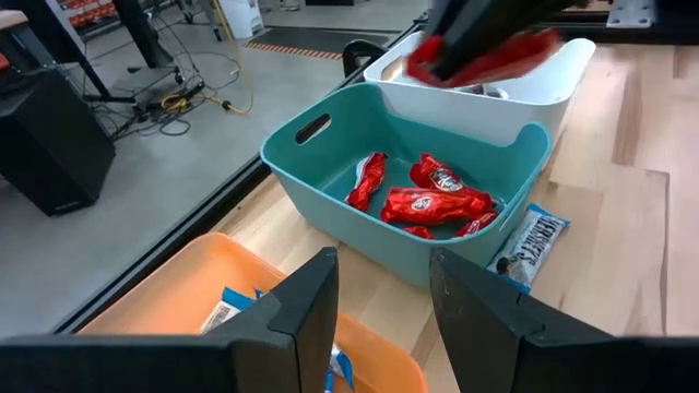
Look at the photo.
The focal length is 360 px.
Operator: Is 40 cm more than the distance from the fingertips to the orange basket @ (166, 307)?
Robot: Yes
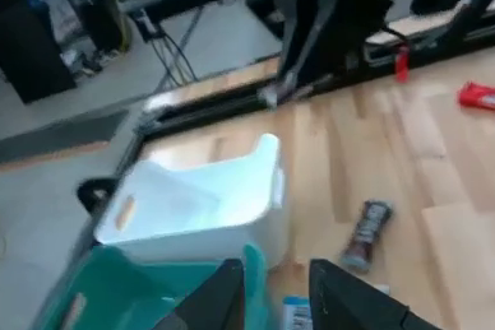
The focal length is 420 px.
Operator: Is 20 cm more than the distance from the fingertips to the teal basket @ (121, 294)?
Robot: No
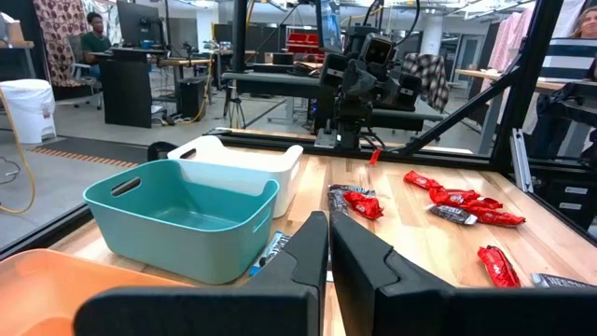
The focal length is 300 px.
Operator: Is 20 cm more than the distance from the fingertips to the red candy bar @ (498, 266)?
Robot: No
